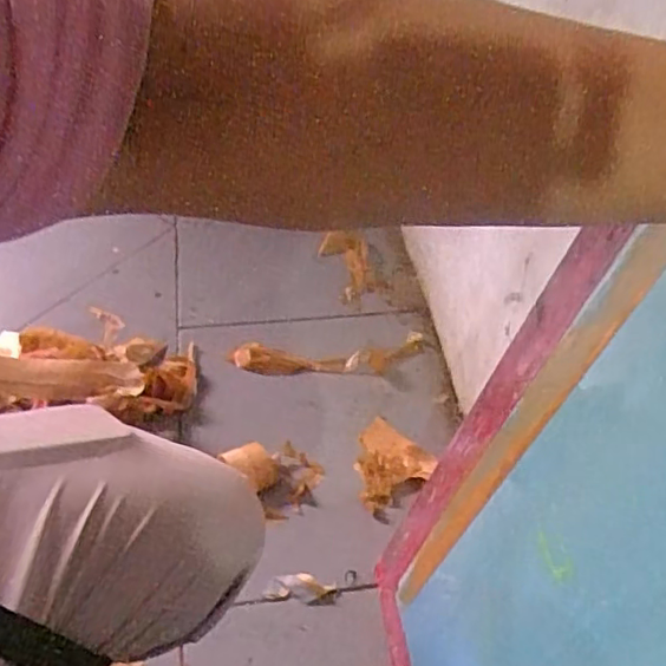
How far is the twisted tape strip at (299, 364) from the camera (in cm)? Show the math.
Endpoints: (230, 361), (422, 350)
Actual size ≈ 26.2 cm
Size in the image = √((422 − 230)² + (361 − 350)²) = 192 px
Focal length ≈ 700 px
Depth = focal length × actual size / size in the image = 700 × 26.2 / 192 = 95.5 cm
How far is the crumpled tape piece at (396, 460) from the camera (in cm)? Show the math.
Endpoints: (417, 444), (368, 510)
Actual size ≈ 9.9 cm
Size in the image = √((417 − 368)² + (510 − 444)²) = 82 px
Depth = focal length × actual size / size in the image = 700 × 9.9 / 82 = 84.5 cm
